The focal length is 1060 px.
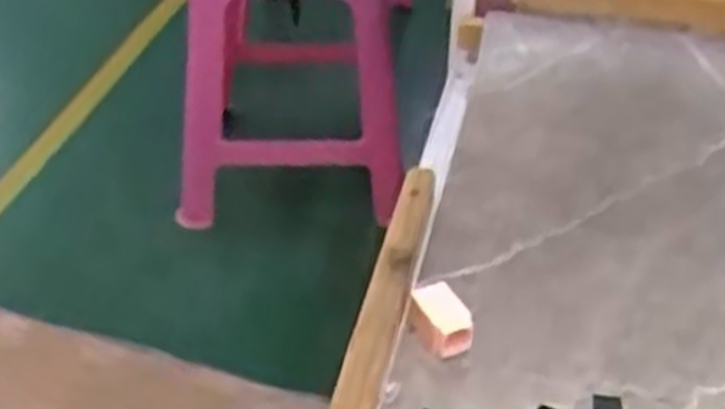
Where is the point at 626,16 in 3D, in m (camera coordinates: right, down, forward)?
(0.221, -0.158, 0.870)

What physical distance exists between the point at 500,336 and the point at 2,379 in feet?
1.48

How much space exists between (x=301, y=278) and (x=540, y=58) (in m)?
0.97

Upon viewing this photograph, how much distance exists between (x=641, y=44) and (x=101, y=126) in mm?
1164

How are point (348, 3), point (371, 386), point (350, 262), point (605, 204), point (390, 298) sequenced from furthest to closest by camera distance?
point (350, 262), point (348, 3), point (605, 204), point (390, 298), point (371, 386)

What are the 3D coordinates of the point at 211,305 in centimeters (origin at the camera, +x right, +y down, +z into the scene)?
(-24.5, 16.5, 180.8)

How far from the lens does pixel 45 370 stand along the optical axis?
869mm

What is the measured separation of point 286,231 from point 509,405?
1.24 m

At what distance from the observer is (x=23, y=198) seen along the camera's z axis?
1962 mm

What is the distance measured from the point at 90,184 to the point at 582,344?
143.4cm

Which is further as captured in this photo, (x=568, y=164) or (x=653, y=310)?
(x=568, y=164)

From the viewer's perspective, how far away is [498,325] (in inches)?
23.60

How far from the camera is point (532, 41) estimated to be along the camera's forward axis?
0.88 m

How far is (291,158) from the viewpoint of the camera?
1.80 metres

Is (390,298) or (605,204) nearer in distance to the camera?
(390,298)

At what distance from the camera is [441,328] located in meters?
0.58

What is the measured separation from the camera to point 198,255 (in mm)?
1802

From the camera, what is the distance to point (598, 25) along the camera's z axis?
876 millimetres

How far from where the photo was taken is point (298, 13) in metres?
1.71

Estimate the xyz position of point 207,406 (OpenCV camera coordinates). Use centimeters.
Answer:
(-11.5, 15.2, 83.4)

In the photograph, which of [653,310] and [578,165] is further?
[578,165]

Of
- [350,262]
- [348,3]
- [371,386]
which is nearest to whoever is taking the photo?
[371,386]

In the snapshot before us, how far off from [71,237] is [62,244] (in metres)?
0.02
